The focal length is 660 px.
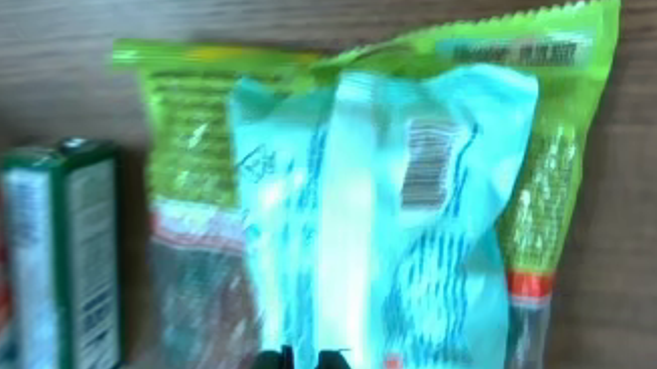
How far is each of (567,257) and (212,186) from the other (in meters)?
0.110

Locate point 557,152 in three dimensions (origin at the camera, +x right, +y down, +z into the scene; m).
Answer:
(0.061, -0.009, 0.177)

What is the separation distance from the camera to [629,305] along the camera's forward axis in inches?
7.87

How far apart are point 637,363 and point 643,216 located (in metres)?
0.046

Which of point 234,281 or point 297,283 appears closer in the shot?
point 297,283

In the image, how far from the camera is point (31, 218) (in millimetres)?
212

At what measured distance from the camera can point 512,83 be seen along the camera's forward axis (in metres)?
0.168

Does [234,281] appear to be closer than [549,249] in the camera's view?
No

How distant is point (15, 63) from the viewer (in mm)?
241

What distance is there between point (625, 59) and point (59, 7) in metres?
0.189

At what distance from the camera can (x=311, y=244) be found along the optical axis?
17.0 centimetres

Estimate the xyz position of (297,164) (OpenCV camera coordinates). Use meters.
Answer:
(-0.008, -0.005, 0.170)

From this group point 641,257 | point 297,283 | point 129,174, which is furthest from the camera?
point 129,174

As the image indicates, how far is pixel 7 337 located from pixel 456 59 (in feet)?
0.592

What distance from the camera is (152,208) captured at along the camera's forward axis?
0.709ft

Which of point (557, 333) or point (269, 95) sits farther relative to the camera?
point (557, 333)

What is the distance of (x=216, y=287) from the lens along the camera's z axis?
213 mm

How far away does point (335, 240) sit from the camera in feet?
0.548

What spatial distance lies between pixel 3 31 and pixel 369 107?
156mm

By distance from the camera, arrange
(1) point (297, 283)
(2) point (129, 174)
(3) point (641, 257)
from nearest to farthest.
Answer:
(1) point (297, 283) < (3) point (641, 257) < (2) point (129, 174)

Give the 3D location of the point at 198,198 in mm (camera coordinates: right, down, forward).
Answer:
(-41, 4, 207)

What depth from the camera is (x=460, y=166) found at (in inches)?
6.69

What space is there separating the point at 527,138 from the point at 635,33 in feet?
0.149
